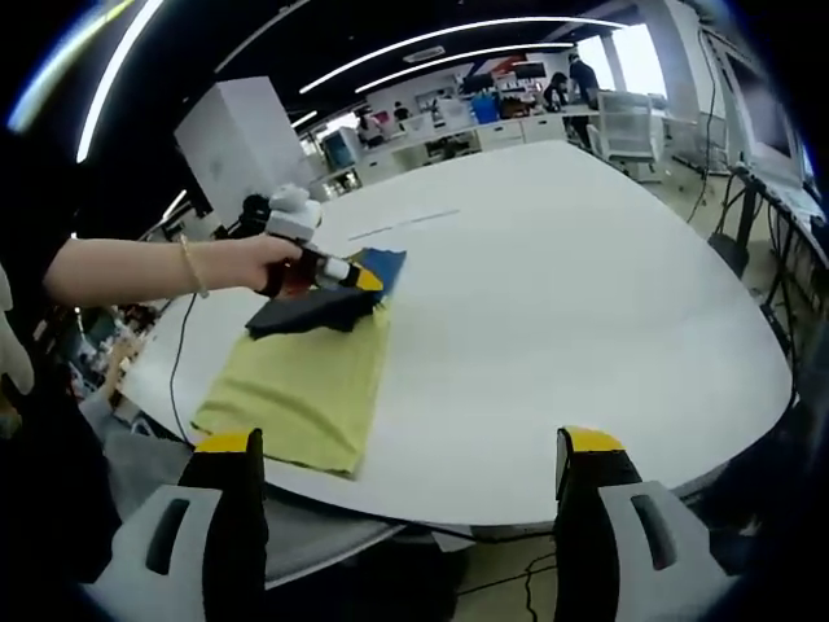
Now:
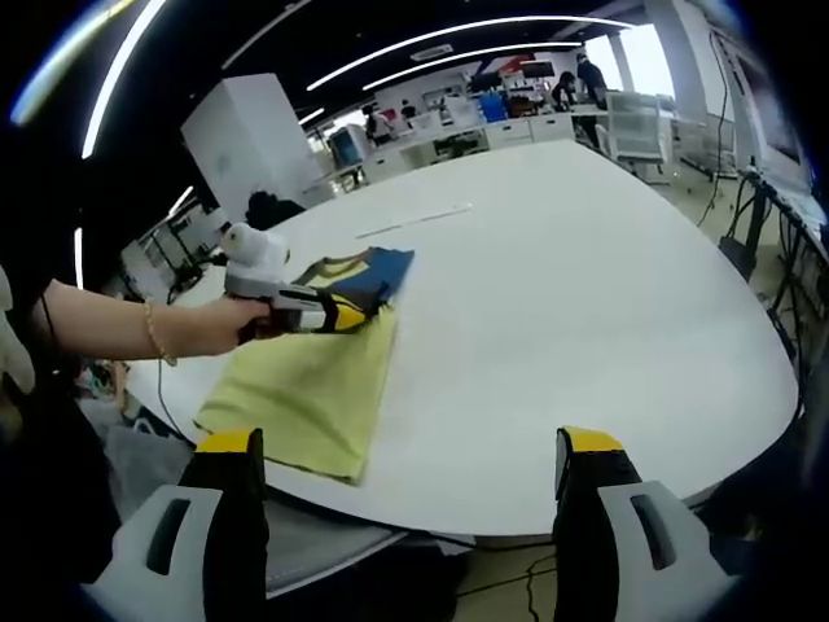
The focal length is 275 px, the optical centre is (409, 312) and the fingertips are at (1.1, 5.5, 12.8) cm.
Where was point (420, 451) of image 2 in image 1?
[415, 444]
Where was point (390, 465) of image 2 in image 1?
[387, 458]
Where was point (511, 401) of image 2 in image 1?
[504, 396]
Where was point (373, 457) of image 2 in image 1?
[369, 451]
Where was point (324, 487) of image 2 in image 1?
[321, 482]
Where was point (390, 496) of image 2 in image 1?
[387, 489]
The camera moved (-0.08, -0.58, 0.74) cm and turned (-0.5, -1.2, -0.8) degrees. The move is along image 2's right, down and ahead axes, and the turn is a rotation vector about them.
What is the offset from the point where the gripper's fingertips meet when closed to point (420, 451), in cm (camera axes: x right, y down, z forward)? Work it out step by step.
Same point in image 1: (415, 444)
Lens distortion: too large to triangulate
Depth by eye ≈ 21.8 cm
Right of the camera ≈ 0.9 cm
Down from the camera ≈ 12.1 cm
From the fingertips = (right, down, depth) − fingertips = (0.9, 12.1, 21.8) − (1.1, 5.5, 12.8) = (-0.2, 6.6, 9.0) cm
Between the fingers? no
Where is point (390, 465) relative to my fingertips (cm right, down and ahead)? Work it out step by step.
Same point in image 1: (387, 458)
Lens distortion: too large to triangulate
Depth by eye ≈ 21.6 cm
Right of the camera ≈ -1.7 cm
Down from the camera ≈ 13.6 cm
From the fingertips = (right, down, depth) − fingertips = (-1.7, 13.6, 21.6) − (1.1, 5.5, 12.8) = (-2.8, 8.1, 8.8) cm
Between the fingers? no
